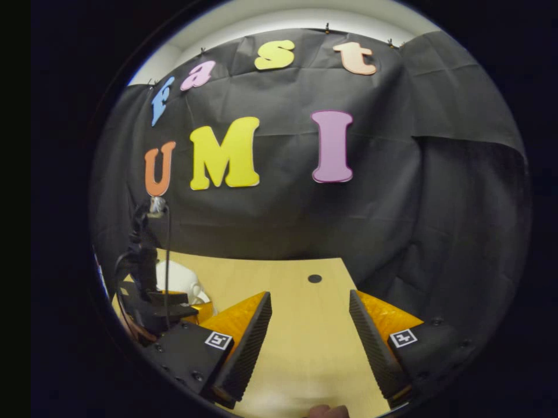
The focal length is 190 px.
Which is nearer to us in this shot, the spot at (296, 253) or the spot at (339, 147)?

the spot at (339, 147)

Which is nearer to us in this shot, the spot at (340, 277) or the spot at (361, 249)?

the spot at (340, 277)

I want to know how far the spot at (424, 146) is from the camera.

63.8 cm

